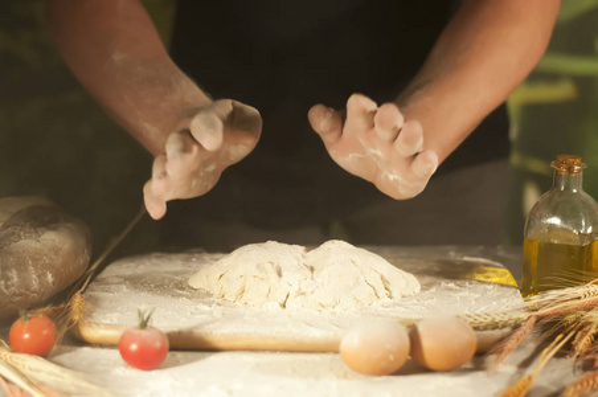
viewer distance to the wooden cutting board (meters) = 0.812
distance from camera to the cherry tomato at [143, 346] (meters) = 0.748
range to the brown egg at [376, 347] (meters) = 0.743
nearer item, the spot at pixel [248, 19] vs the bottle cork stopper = bottle cork stopper
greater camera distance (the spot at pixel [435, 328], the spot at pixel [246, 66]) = spot at pixel [246, 66]
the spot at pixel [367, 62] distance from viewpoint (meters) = 1.144
